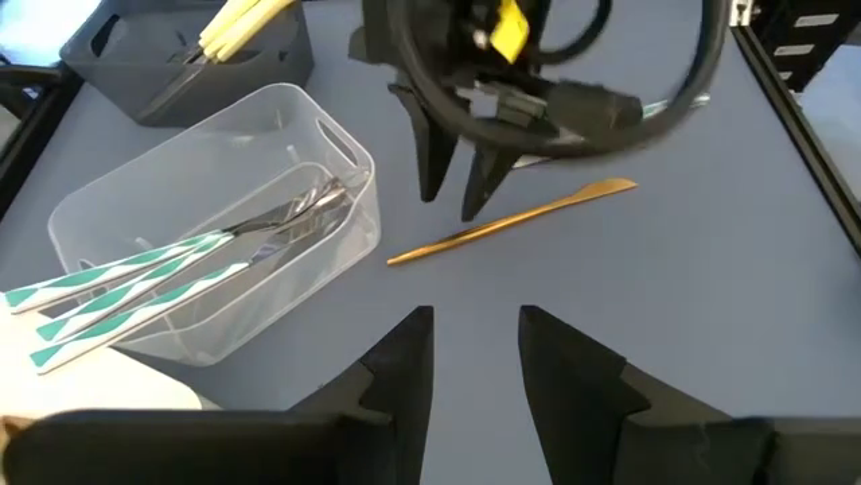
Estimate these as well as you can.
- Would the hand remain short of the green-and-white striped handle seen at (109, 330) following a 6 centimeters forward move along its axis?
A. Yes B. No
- A
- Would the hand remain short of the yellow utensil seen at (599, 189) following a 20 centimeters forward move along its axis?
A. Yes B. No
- A
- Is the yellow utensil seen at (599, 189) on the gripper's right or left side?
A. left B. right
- B
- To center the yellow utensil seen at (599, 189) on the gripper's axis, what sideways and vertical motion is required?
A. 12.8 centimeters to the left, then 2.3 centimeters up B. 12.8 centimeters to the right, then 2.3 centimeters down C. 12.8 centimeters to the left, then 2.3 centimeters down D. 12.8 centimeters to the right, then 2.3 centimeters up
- B
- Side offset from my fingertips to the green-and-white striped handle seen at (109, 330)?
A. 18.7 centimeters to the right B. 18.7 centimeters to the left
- B
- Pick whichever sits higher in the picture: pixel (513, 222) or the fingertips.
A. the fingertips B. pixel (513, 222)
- B
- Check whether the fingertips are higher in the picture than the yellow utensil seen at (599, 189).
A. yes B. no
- B
